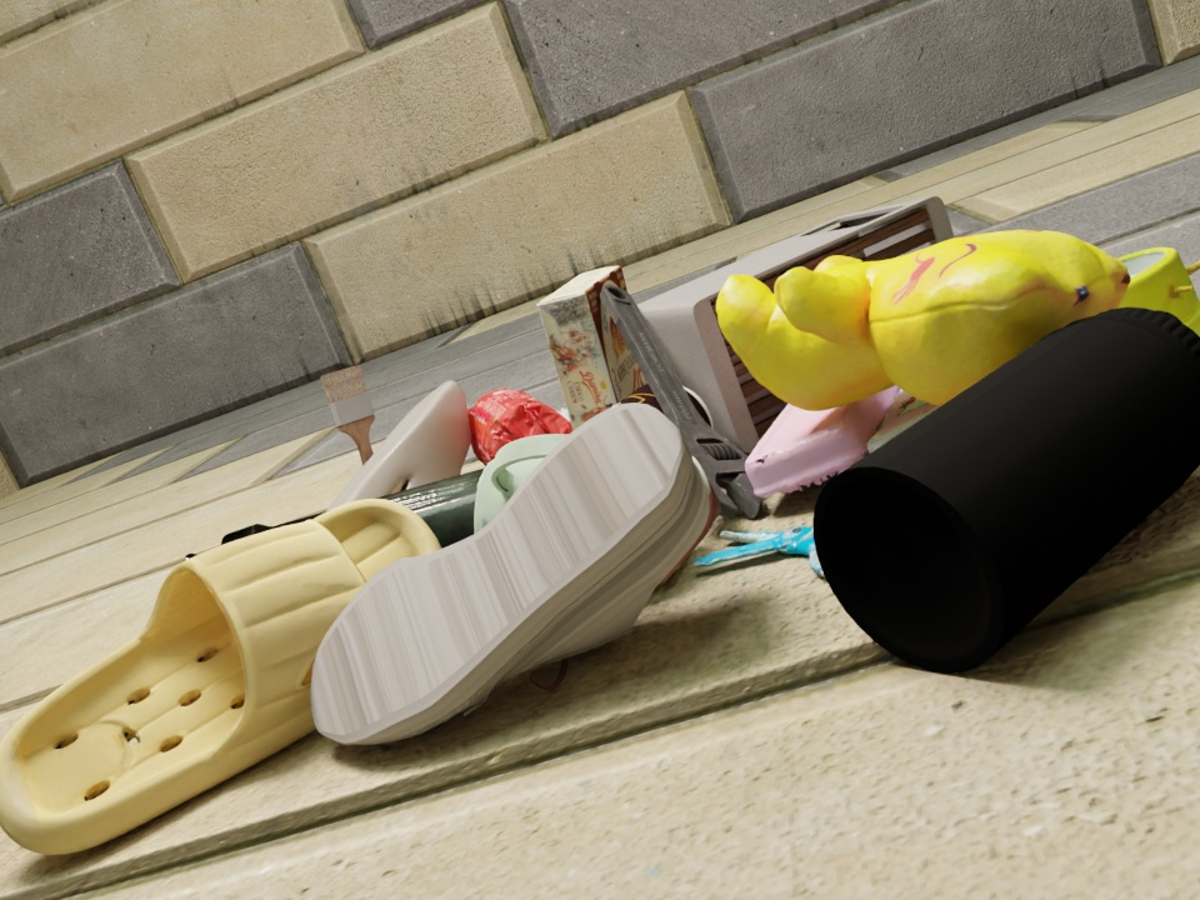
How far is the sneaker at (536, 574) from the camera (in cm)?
56.7
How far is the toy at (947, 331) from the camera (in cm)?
59.8
